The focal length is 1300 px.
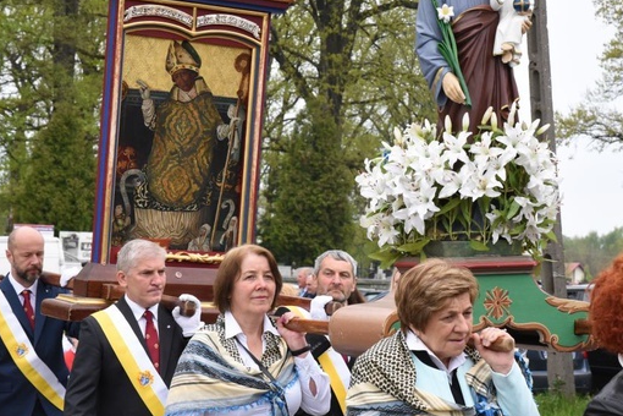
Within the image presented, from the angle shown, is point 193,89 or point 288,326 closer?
point 288,326

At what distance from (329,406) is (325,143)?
71.0 ft

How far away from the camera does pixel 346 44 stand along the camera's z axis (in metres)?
27.3

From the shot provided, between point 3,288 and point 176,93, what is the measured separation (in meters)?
1.89

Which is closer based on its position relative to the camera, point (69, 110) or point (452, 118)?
point (452, 118)

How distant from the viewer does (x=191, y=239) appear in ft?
28.9

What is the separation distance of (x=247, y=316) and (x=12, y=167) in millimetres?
28071

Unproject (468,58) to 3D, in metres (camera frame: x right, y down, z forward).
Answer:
(0.74, -0.71, 6.14)

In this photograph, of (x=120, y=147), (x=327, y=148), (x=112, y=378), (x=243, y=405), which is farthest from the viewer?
(x=327, y=148)

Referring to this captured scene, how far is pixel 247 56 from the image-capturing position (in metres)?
8.84

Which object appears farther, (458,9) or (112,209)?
(112,209)

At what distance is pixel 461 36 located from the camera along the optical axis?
6.17m

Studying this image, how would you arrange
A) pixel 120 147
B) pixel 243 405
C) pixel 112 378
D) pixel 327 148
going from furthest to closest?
pixel 327 148
pixel 120 147
pixel 112 378
pixel 243 405

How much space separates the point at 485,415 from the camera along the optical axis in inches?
154

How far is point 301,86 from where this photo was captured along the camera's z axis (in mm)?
27463

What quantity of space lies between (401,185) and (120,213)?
3.39 m

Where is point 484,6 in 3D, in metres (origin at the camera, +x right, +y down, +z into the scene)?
(0.83, -0.96, 6.18)

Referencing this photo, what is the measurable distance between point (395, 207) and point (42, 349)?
107 inches

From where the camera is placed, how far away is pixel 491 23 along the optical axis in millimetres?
6168

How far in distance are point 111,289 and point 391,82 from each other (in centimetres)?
2045

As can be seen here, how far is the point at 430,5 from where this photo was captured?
6.23 metres

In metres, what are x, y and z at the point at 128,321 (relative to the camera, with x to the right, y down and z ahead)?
(-0.84, 0.52, 6.07)

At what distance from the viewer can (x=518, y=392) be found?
3965mm
